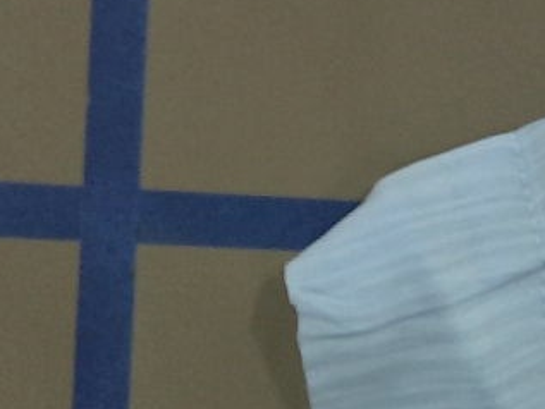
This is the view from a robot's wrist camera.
the spot at pixel column 141, row 207 range from camera - 15.1 centimeters
true distance the spot at pixel column 141, row 207 to the spot at pixel column 532, row 93 - 7.8 centimeters
distance camera to the spot at pixel column 403, row 360 - 14.5 centimeters
real distance the spot at pixel column 42, row 335 to the spot at pixel column 487, row 293 - 8.2 centimeters
the spot at pixel column 487, row 293 depth value - 14.5 centimeters
the spot at pixel column 42, row 335 depth (from camera) - 15.1 centimeters
the spot at pixel column 532, row 93 distance from viewpoint - 15.2 centimeters
